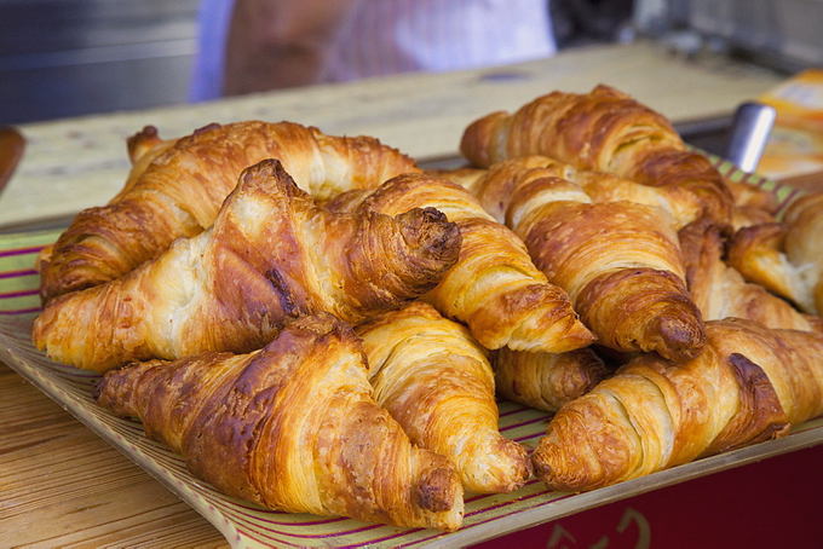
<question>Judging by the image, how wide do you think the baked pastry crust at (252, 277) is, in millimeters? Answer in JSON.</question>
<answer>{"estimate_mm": 59}</answer>
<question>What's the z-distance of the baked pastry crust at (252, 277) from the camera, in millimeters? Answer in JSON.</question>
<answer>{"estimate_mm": 527}</answer>
